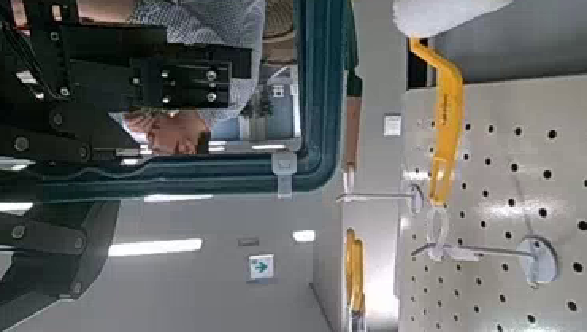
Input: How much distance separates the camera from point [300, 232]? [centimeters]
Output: Approximately 385.6 cm.
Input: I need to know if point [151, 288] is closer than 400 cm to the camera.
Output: Yep.
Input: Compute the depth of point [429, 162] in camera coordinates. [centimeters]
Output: Approximately 40.0 cm.
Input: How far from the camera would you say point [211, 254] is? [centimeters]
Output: Approximately 357.9 cm.
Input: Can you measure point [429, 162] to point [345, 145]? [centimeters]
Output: Approximately 9.8 cm.
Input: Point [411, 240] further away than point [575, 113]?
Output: Yep.
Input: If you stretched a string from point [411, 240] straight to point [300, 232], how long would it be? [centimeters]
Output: Approximately 346.7 cm.
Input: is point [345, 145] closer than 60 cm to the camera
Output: Yep.
